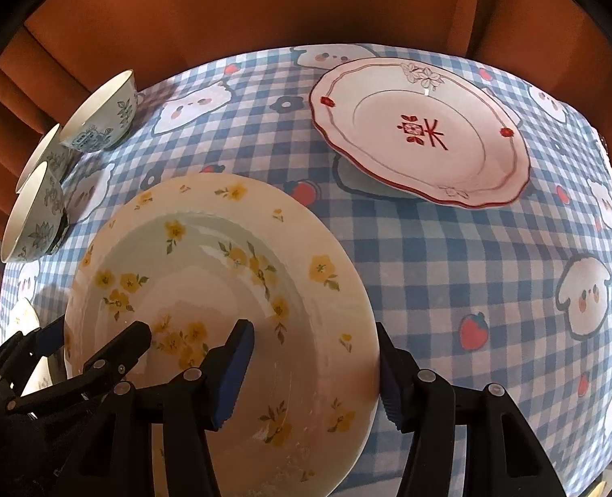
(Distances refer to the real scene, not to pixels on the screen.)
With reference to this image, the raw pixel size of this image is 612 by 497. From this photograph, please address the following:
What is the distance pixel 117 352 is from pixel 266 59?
334 mm

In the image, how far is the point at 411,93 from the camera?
0.601ft

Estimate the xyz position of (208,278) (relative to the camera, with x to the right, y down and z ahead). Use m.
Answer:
(-0.056, 0.017, 0.135)

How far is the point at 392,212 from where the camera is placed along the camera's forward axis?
0.152m

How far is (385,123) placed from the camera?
17.5 cm

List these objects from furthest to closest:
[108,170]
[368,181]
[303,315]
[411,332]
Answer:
[108,170] > [368,181] > [411,332] > [303,315]

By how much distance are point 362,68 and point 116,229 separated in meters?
0.233

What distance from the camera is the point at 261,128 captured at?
0.195 meters

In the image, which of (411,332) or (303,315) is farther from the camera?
(411,332)

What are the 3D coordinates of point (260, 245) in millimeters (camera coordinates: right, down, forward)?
(-21, -1, 116)

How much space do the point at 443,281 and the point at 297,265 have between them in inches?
3.57

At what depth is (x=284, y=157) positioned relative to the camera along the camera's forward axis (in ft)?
0.584

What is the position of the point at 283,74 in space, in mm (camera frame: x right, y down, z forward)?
(-26, -198, 231)

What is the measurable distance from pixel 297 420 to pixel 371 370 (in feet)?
0.135

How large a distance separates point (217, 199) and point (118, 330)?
11.1cm

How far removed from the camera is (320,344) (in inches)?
3.67

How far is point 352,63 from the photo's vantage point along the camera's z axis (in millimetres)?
175

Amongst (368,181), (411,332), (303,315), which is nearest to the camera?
(303,315)

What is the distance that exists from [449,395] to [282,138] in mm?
197

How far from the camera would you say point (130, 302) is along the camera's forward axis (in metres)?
0.132

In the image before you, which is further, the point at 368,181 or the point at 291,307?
the point at 368,181

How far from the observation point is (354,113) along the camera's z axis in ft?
0.572

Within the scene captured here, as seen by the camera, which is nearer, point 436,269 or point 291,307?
point 291,307
